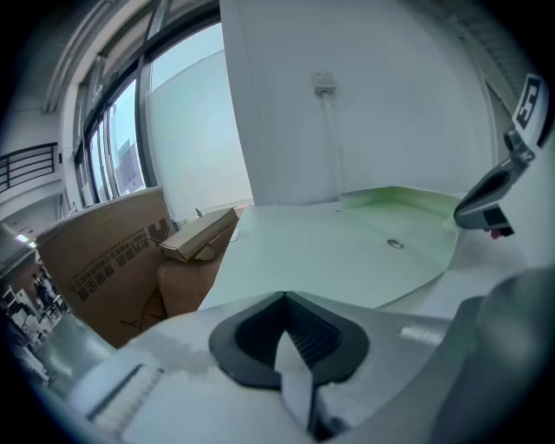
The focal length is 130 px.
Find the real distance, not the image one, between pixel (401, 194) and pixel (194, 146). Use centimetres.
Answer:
119.8 cm
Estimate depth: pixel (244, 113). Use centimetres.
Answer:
40.7 cm
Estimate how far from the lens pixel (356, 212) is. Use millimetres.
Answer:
344 mm
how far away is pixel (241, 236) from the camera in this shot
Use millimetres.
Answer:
212 mm
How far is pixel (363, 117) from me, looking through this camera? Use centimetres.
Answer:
39.8 cm
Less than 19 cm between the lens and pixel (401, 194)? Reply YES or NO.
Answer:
NO
